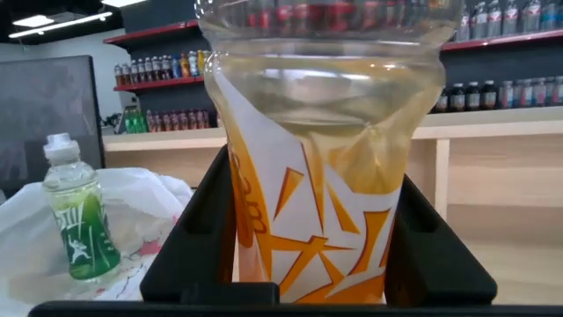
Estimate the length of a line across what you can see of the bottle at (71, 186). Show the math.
Real size ~ 21.9 cm
Edge pixels: (56, 135), (99, 276)
Apparent size = sqrt((99 - 56)**2 + (276 - 135)**2) = 147 px
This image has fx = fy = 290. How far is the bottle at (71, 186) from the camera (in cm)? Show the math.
Depth = focal length * real size / apparent size = 290 * 21.9 / 147 = 43.2 cm
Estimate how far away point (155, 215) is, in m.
0.54
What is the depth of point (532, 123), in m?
0.41
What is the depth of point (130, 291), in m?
0.37
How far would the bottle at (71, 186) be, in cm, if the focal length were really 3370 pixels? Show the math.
Depth = focal length * real size / apparent size = 3370 * 21.9 / 147 = 502.1 cm
